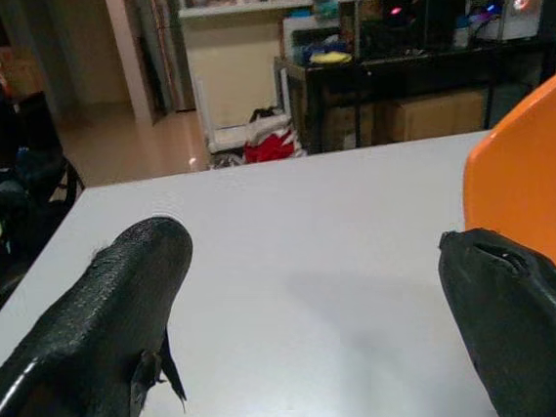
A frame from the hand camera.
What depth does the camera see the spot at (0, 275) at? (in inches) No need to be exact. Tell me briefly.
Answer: Looking through the camera, the spot at (0, 275) is about 42 in away.
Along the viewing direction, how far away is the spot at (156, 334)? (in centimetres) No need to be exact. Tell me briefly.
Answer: The z-distance from the camera to the spot at (156, 334) is 8 cm.
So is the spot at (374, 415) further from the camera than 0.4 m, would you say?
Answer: Nope.
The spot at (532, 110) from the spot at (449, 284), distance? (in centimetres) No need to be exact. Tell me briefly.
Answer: As the crow flies, the spot at (532, 110) to the spot at (449, 284) is 14 cm.
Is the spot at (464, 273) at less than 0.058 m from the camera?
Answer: Nope.
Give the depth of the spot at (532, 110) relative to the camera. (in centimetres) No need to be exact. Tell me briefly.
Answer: Along the camera's viewing axis, the spot at (532, 110) is 19 cm out.
